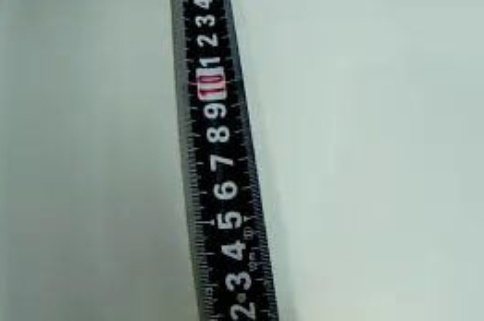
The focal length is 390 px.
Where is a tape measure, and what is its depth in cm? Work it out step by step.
Pixel: (229, 235)
Edge pixels: (183, 159), (251, 149)
Size in the image = sqrt((251 - 183)^2 + (159 - 149)^2) = 69 px
Physical size: about 2.3 cm
Distance from the camera = focal length * physical size / size in the image = 390 * 2.3 / 69 = 13.0 cm
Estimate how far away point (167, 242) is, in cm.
13.7
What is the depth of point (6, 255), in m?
0.136
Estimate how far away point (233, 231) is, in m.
0.122
